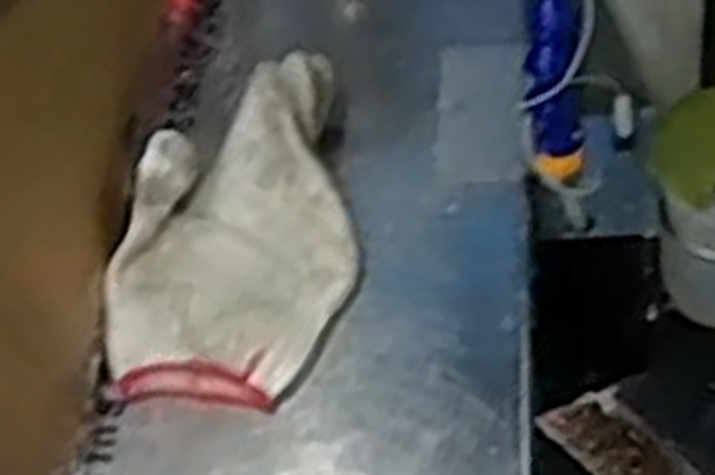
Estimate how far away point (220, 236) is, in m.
0.653
